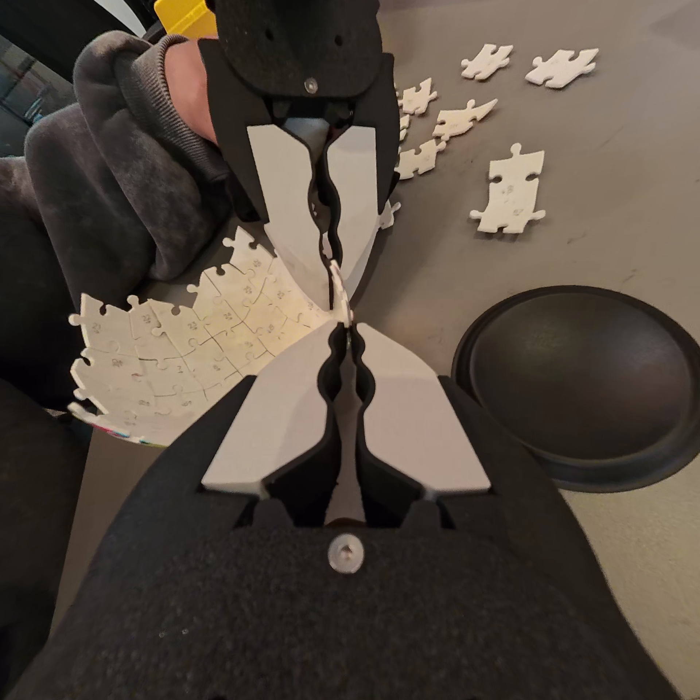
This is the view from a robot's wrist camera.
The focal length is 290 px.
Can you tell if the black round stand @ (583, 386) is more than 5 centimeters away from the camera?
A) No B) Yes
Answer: B)
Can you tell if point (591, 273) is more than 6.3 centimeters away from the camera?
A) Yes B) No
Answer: A)
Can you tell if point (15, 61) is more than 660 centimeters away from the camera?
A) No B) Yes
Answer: A)
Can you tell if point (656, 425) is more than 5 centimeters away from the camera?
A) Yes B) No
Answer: A)
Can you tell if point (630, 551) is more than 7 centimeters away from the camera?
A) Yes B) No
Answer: A)
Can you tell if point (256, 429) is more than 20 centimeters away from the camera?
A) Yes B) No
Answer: B)
